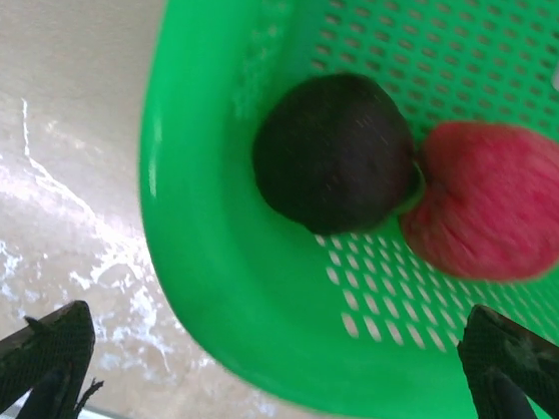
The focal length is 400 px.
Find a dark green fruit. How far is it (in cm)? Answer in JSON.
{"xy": [335, 168], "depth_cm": 12.4}
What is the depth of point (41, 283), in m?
0.179
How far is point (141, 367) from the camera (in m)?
0.196
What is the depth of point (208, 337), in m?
0.091
